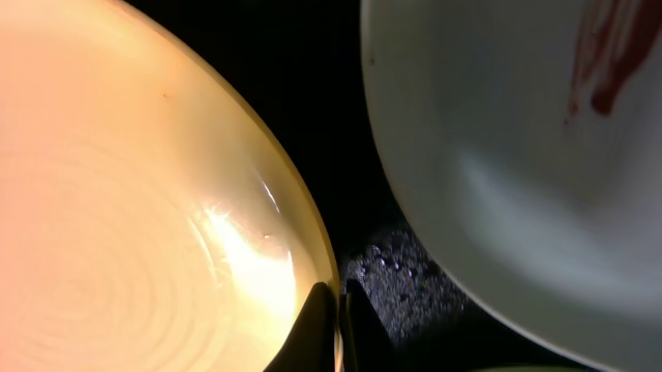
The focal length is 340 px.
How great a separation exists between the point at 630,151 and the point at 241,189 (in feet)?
0.340

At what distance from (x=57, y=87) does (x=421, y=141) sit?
0.098 metres

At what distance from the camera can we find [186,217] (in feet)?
0.333

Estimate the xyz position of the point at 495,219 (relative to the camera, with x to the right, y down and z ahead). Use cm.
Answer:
(4.8, 1.0, 9.5)

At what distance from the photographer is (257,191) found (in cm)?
9.8

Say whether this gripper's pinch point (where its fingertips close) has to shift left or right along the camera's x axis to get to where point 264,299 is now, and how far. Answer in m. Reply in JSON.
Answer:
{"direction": "left", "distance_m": 0.021}

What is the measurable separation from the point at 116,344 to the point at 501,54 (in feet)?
0.500

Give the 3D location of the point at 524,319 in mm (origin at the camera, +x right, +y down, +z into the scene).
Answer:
(58, 40, 98)

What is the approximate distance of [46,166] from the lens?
98 mm

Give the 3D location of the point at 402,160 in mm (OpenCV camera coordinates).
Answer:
(18, -6, 83)

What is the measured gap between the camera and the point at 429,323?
4.60 inches

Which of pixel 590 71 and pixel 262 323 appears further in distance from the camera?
pixel 262 323

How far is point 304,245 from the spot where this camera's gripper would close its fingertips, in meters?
0.019

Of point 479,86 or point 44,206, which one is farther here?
point 44,206

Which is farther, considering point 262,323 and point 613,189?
point 262,323

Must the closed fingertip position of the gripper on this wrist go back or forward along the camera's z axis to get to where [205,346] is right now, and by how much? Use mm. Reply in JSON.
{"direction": "forward", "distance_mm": 24}

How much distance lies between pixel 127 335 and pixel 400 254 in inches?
3.93

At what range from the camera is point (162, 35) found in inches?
3.35

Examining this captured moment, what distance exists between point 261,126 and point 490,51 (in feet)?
0.199

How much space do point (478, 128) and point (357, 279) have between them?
0.060 meters

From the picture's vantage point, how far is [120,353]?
121mm

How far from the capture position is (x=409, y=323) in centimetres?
11.7

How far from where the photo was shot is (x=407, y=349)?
0.396 ft

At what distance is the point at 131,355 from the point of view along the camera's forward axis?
121 mm

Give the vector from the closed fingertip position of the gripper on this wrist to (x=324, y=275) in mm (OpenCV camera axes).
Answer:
(-1, -7, 9)
